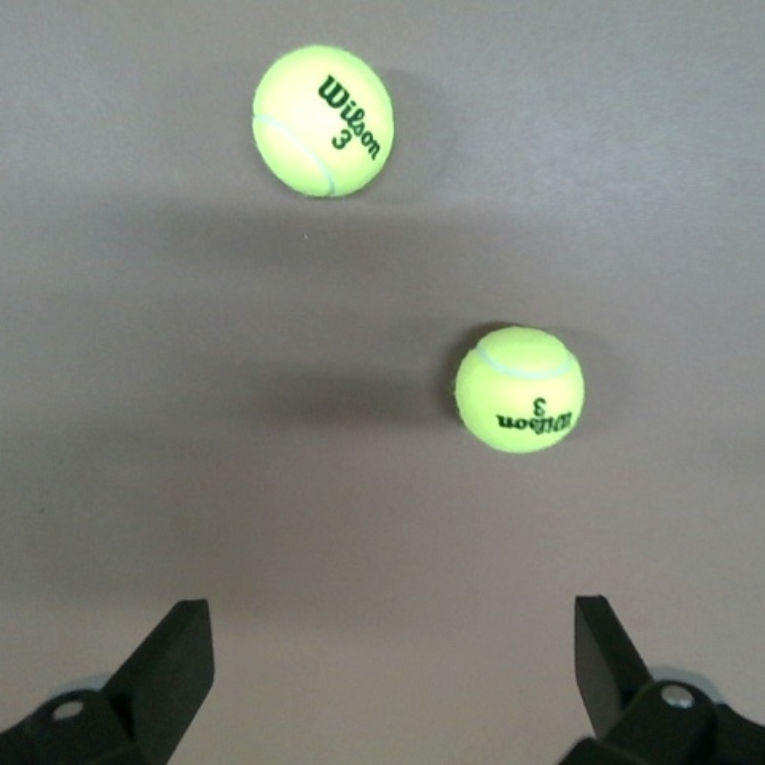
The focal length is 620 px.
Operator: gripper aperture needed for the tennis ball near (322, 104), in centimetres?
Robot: 6.4 cm
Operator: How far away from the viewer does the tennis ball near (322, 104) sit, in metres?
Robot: I'd say 0.271 m.
